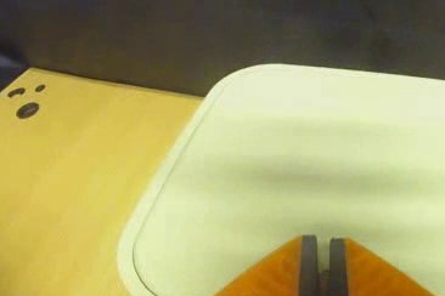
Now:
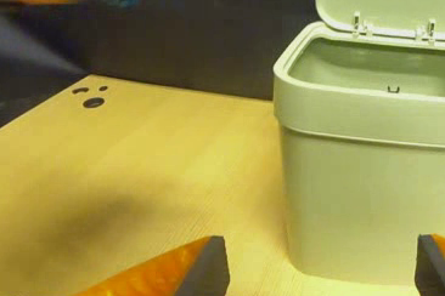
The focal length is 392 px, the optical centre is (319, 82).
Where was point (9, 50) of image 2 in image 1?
out of view
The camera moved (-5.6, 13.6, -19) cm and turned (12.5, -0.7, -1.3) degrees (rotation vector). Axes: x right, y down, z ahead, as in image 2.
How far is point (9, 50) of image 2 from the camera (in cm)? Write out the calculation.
Same point in image 1: out of view, so can't triangulate
Estimated depth ≈ 78.5 cm
